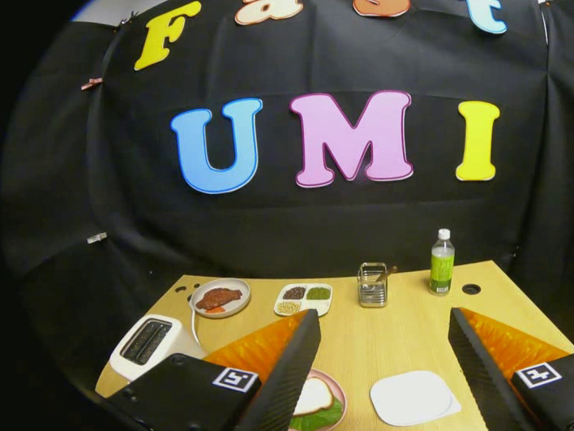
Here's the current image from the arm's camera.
Give a pixel on the green-labelled bottle, and its distance along the optical axis in millimeters.
<441, 263>, 563 mm

Can the camera see the pink plate right now? Return a boolean.
True

Camera distance of the metal holder (millimeters)? Digits only.
630

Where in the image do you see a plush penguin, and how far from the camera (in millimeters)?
Plush penguin not visible

Give the depth of the bare white tray relative to the camera. [millimeters] Digits only.
324

